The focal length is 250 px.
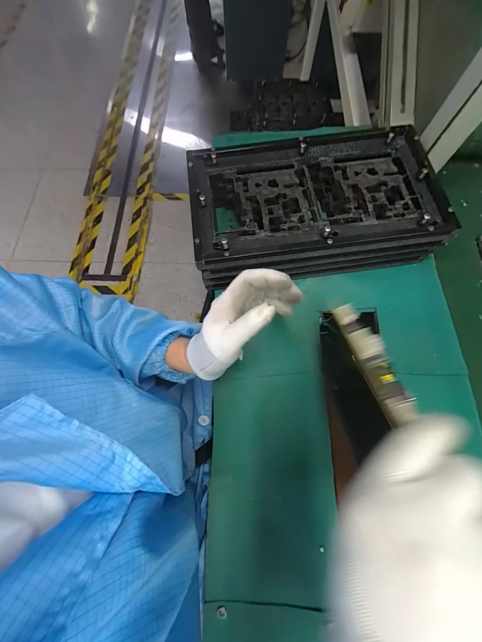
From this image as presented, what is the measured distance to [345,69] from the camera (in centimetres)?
52.9

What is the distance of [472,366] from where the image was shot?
341 millimetres

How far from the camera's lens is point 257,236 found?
33.2 centimetres

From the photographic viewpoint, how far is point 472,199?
426 mm

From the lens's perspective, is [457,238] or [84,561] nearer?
[84,561]

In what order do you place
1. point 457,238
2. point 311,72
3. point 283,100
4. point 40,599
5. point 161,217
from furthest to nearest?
1. point 161,217
2. point 311,72
3. point 283,100
4. point 457,238
5. point 40,599

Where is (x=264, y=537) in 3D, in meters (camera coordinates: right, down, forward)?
(0.026, 0.242, 0.279)

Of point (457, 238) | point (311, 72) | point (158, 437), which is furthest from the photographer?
point (311, 72)

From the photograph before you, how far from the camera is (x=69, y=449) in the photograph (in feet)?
0.52

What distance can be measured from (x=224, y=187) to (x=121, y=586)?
1.432 ft

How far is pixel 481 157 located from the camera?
0.44m

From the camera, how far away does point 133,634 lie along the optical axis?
0.510ft

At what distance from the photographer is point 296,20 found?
39.06 inches

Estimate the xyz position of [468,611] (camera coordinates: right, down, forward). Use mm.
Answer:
(70, 90, 77)

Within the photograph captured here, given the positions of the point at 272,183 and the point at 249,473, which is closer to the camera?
the point at 249,473

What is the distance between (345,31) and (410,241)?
570 millimetres

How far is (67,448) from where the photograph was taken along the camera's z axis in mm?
157

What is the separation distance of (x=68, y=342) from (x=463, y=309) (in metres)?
0.52

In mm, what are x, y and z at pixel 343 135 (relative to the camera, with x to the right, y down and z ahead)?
(153, -275, 372)

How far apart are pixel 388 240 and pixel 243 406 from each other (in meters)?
0.28

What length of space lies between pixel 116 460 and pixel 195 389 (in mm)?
318

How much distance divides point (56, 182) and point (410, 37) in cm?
170.7

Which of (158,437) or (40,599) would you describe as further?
(158,437)
